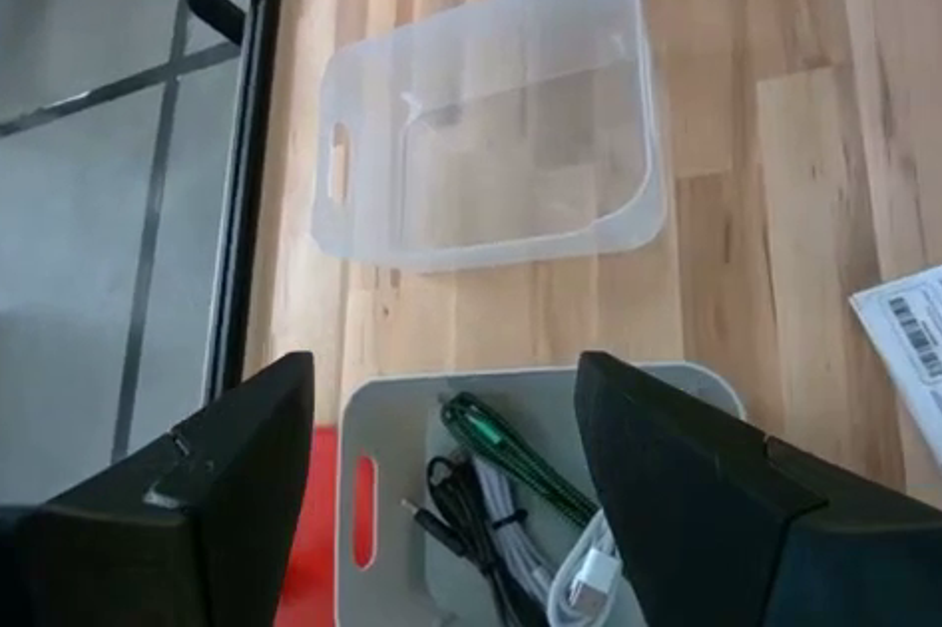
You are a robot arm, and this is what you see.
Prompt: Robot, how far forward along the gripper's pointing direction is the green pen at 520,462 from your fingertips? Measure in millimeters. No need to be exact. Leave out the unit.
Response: 192

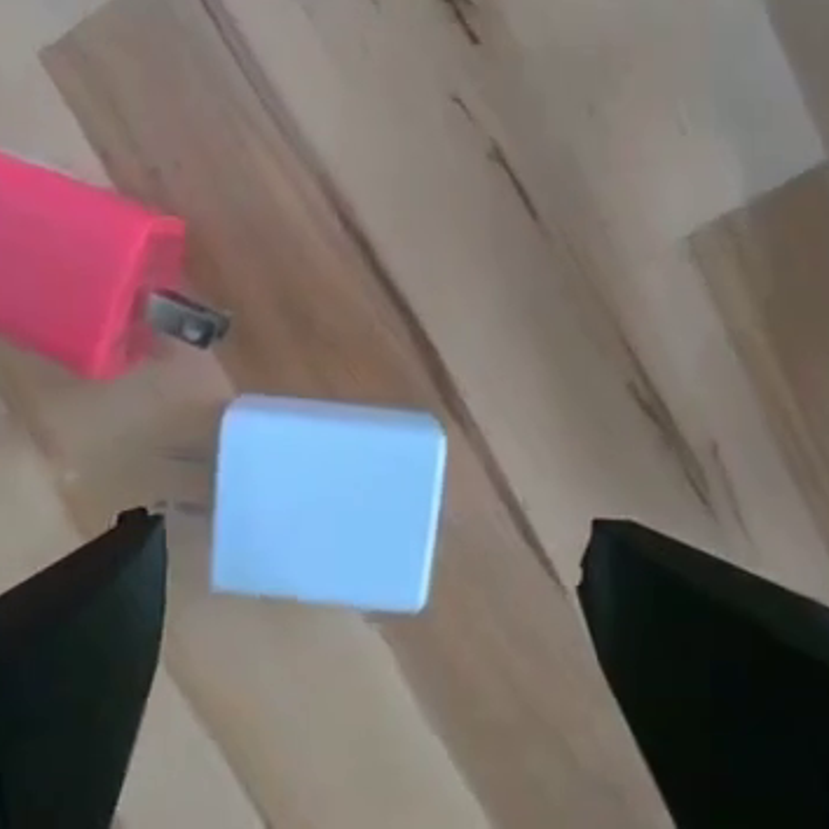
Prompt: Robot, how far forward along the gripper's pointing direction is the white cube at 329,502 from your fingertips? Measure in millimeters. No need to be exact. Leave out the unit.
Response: 34

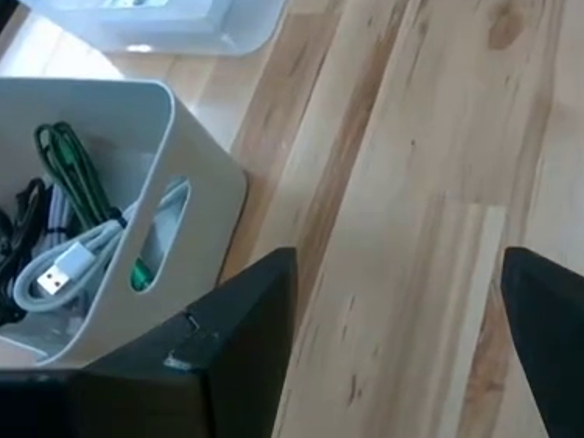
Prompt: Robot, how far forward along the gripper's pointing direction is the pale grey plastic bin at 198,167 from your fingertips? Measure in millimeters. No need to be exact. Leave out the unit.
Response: 149

